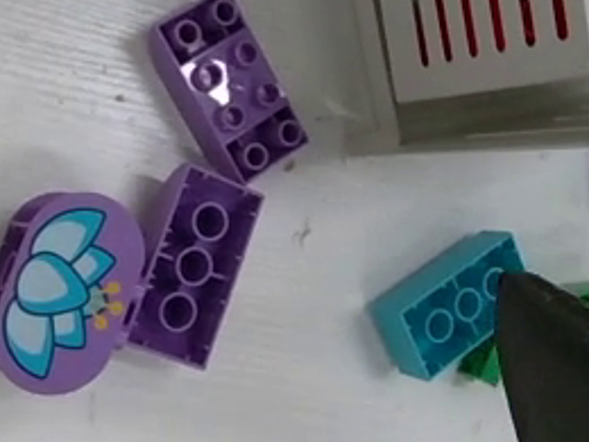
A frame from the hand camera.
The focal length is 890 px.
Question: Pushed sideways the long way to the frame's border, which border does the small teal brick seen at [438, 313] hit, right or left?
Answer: left

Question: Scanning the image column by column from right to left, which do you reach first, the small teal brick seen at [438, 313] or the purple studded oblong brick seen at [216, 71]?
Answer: the small teal brick

